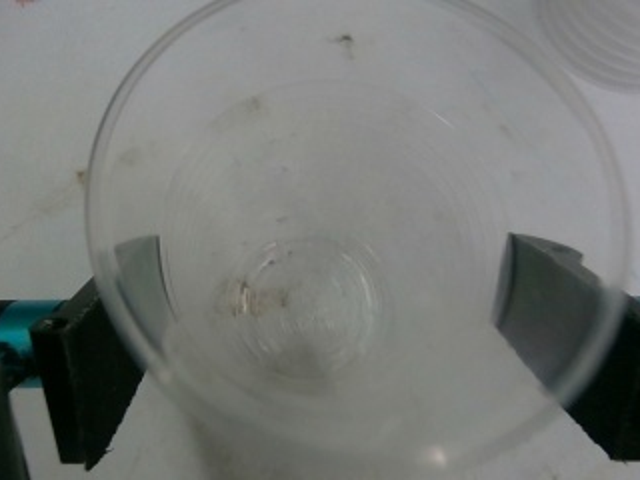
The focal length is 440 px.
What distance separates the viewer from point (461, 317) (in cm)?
14.9

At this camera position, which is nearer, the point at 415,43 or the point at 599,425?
the point at 599,425

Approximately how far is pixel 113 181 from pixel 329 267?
0.272ft

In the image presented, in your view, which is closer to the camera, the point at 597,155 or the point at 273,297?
the point at 273,297

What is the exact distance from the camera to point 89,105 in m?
0.158

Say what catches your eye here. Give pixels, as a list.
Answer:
- upright clear cup (359, 241)

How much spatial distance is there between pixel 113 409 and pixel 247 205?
0.306 ft

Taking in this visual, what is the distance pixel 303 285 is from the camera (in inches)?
5.73

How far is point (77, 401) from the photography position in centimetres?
6.0

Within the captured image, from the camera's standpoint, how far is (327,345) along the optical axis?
0.459 feet

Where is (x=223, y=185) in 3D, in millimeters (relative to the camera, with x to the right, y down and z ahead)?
(-35, -20, 154)

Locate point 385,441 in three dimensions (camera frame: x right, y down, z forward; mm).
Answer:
(19, 61, 133)

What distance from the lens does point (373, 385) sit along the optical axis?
138mm

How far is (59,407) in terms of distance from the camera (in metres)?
0.059

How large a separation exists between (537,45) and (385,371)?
0.154 m

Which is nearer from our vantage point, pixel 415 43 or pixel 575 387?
pixel 575 387

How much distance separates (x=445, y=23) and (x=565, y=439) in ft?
0.542

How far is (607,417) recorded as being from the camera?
0.239 feet
